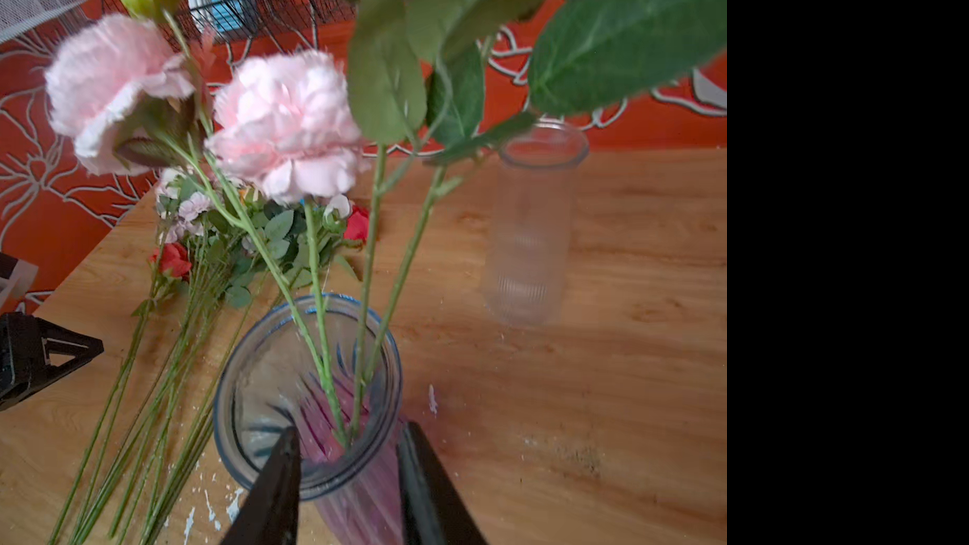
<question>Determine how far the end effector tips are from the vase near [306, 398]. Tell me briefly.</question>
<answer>Roughly 14.1 cm.</answer>
